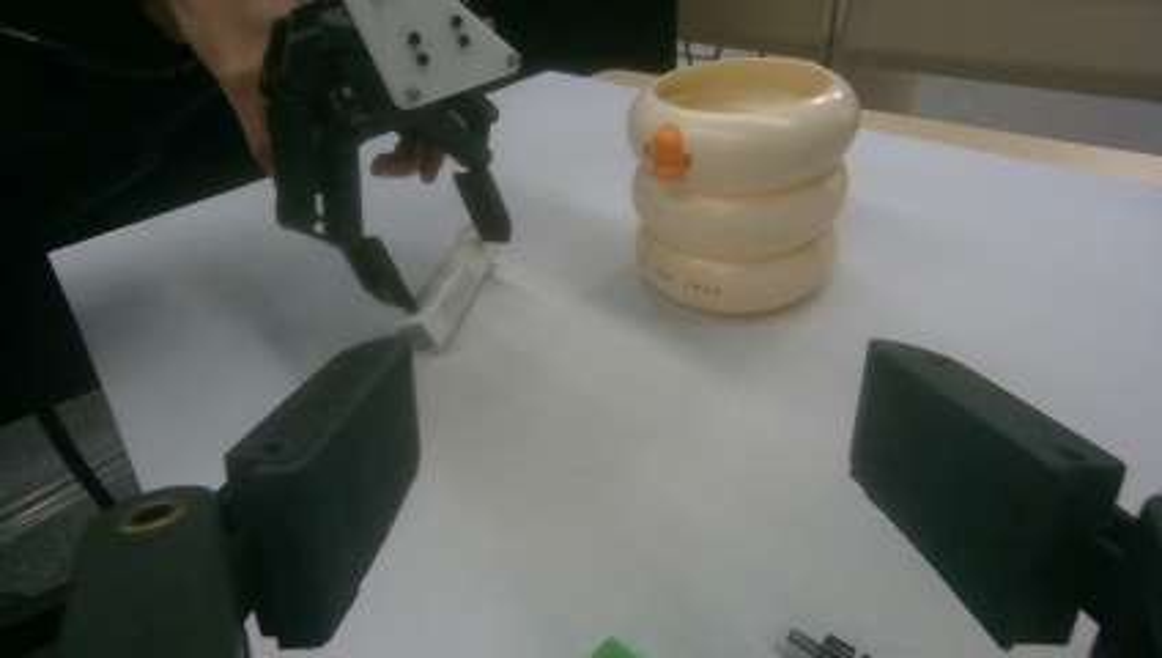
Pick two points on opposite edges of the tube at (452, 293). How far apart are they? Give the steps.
Actual span ≈ 2.4 cm
Edges: (431, 279), (469, 305)
Span in the image = √((469 - 431)² + (305 - 279)²) = 46 px
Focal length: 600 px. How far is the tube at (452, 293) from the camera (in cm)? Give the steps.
Depth = focal length · actual span / span in the image = 600 · 2.4 / 46 = 31.3 cm
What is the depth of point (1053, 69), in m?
1.28
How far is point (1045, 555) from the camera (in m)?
0.07
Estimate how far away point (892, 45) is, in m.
1.44
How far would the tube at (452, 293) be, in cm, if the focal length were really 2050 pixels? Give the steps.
Depth = focal length · actual span / span in the image = 2050 · 2.4 / 46 = 107.0 cm
